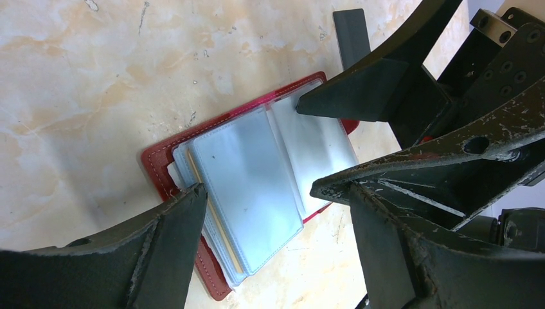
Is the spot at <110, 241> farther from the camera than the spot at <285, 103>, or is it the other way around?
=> the spot at <285, 103>
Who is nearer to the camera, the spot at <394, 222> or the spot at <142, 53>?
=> the spot at <394, 222>
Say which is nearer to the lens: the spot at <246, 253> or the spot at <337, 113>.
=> the spot at <246, 253>
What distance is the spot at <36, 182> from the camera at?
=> roughly 11.5 cm
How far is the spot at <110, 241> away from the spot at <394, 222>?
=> roughly 8.7 cm
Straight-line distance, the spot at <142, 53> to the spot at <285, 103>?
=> roughly 9.8 cm
